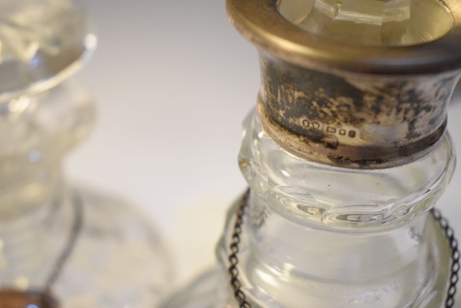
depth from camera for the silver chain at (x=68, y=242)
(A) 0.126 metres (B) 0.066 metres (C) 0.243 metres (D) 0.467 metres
C
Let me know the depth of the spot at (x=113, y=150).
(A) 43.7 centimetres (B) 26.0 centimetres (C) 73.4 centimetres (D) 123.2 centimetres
B
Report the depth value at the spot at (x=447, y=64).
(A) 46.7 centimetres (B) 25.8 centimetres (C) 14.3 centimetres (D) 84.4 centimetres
C
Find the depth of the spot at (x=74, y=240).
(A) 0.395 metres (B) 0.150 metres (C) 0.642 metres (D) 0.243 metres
D
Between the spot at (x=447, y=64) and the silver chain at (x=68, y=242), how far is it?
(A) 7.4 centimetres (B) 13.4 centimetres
B
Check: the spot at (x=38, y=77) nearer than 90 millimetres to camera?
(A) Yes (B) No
B
